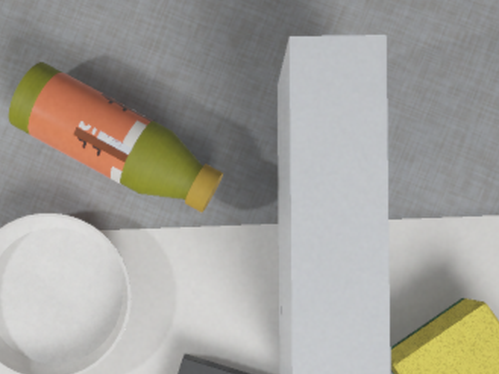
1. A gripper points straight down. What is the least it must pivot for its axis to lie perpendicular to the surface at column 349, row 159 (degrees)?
0°
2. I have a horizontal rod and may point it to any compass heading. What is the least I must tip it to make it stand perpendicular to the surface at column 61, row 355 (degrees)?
88°
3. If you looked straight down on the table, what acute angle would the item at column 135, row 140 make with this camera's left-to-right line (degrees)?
28°
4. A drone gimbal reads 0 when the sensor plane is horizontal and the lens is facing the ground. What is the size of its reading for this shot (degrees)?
6°
